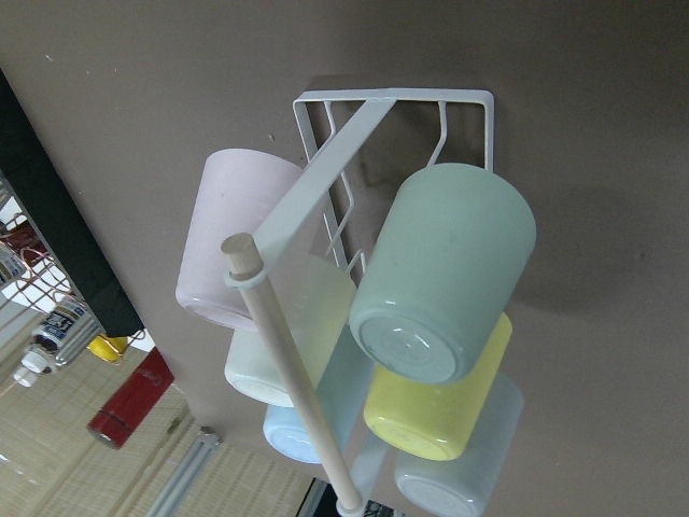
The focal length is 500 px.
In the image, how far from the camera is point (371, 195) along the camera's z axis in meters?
0.38

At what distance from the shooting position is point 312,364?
305 millimetres

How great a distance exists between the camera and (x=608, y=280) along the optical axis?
1.116ft

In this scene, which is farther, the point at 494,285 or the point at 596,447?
the point at 596,447

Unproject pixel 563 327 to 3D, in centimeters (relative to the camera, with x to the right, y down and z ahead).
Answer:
(16.8, 5.1, 38.6)

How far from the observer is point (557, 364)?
416mm

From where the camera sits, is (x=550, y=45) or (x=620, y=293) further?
(x=620, y=293)

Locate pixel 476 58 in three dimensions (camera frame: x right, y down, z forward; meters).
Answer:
(0.074, -0.114, 0.281)

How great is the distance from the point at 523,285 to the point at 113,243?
47.1 cm

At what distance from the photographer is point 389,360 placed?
0.739ft

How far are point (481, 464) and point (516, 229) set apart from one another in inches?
6.02

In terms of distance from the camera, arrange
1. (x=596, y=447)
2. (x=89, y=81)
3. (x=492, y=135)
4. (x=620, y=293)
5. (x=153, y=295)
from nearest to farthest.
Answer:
(x=492, y=135) < (x=620, y=293) < (x=89, y=81) < (x=596, y=447) < (x=153, y=295)

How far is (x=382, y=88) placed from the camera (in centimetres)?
31.6

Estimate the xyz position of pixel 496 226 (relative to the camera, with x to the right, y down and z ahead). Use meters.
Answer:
(0.066, -0.015, 0.217)

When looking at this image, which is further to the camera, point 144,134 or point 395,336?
point 144,134

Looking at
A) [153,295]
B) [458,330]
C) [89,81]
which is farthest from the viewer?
[153,295]

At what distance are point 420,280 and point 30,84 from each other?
0.46 m

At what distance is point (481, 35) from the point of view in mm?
272

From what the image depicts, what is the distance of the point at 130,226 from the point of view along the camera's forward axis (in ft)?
1.83

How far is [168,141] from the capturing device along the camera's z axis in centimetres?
43.7

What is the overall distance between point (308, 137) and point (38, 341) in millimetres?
587

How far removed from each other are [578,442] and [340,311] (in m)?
0.30

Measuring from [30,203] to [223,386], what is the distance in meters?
0.36
